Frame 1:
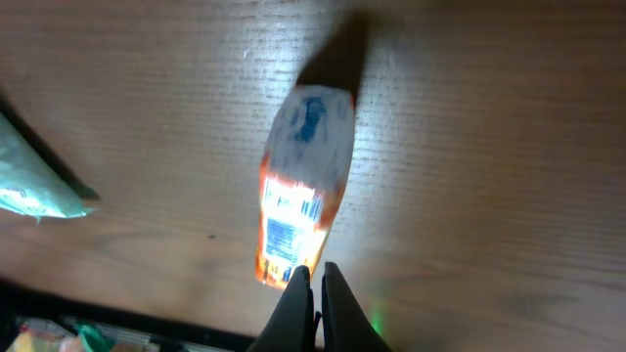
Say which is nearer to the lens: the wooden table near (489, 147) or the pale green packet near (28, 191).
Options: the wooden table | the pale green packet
the wooden table
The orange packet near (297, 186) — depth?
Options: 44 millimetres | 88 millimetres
88 millimetres
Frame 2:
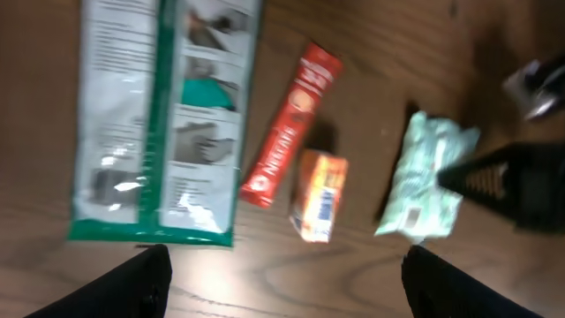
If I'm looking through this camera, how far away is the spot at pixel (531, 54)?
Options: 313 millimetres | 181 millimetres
313 millimetres
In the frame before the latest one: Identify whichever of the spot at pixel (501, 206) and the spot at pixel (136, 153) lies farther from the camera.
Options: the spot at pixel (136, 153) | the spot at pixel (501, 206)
the spot at pixel (136, 153)
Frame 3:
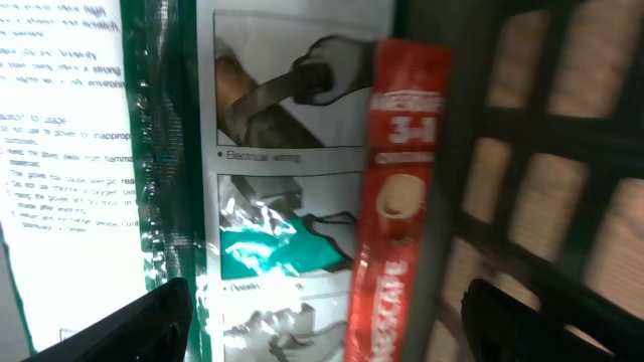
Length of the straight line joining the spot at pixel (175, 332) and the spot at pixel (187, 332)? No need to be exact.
9 millimetres.
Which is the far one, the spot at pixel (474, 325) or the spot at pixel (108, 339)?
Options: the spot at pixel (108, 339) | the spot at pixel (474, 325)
the spot at pixel (474, 325)
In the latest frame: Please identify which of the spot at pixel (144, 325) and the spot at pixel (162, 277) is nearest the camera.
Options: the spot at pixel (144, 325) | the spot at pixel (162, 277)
the spot at pixel (144, 325)
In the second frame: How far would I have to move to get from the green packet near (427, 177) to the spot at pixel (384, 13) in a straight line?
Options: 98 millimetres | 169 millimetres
169 millimetres
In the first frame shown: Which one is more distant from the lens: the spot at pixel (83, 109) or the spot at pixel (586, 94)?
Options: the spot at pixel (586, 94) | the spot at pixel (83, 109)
the spot at pixel (83, 109)
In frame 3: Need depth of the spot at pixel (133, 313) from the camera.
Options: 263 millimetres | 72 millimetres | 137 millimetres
72 millimetres
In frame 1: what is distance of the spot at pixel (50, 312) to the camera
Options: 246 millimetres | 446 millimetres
446 millimetres
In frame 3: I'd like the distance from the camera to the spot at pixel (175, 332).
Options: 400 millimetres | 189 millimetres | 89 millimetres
89 millimetres
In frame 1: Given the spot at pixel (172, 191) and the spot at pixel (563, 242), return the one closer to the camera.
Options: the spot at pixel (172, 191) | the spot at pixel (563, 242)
the spot at pixel (563, 242)
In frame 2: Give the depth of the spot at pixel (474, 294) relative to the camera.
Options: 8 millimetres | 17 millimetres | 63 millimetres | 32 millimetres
63 millimetres
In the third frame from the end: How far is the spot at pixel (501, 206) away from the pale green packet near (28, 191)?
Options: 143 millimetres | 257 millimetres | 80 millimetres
257 millimetres
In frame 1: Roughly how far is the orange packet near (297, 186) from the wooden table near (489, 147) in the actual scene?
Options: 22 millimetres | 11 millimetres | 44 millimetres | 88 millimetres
88 millimetres
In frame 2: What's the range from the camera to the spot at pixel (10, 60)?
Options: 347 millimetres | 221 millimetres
221 millimetres
